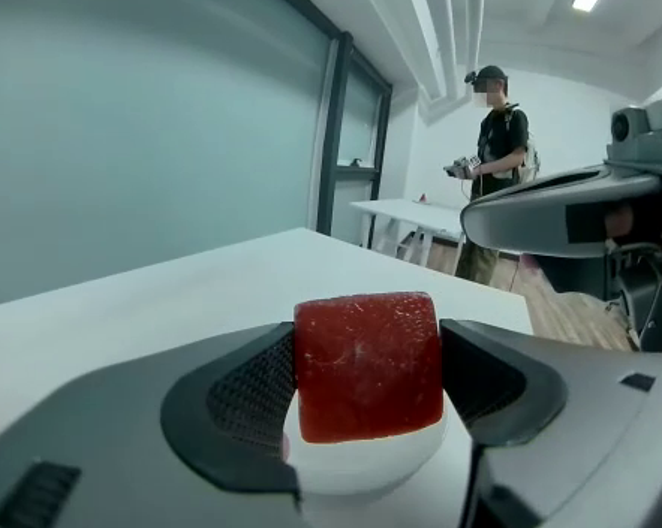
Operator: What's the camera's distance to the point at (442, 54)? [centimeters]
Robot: 115.4 cm
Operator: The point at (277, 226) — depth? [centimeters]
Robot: 121.0 cm
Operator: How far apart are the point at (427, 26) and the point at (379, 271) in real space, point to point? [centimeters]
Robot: 179.7 cm
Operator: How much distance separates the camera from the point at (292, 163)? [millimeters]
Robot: 1127 mm
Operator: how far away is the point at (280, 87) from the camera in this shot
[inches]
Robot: 33.4 in
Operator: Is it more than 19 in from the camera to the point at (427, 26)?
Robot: Yes
